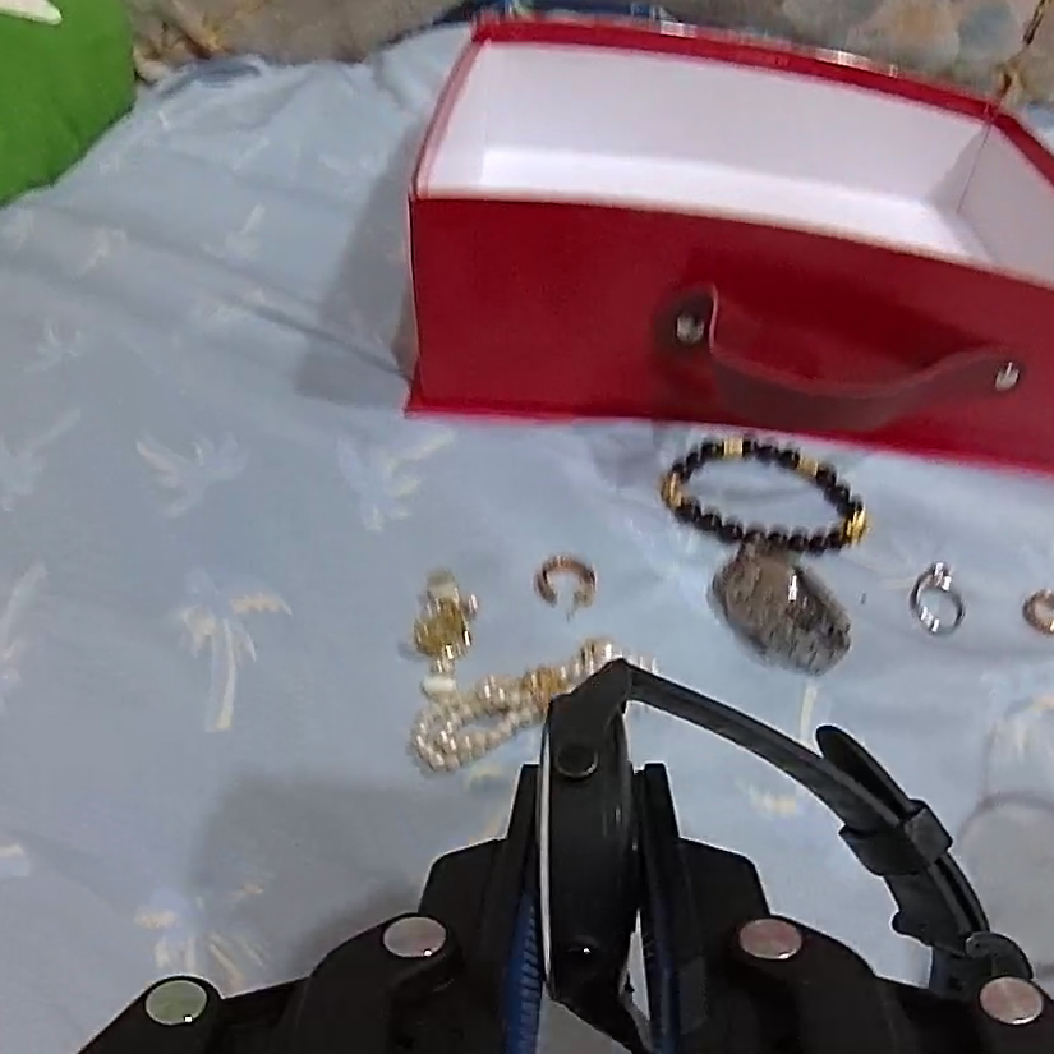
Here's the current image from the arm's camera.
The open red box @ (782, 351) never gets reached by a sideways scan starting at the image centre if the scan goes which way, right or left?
Left.
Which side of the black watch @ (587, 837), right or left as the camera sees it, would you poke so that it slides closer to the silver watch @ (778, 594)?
Left.
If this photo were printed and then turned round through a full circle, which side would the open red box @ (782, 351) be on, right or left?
Right.
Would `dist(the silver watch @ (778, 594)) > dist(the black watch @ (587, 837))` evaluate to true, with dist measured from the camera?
Yes.
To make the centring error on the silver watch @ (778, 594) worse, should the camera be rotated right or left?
Left.
